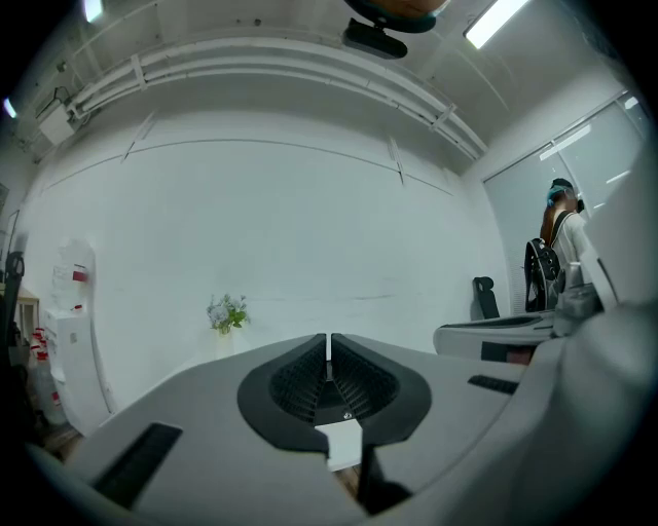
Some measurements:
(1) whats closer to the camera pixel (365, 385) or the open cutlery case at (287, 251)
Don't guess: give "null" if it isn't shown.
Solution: null
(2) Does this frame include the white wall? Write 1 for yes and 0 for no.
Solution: 1
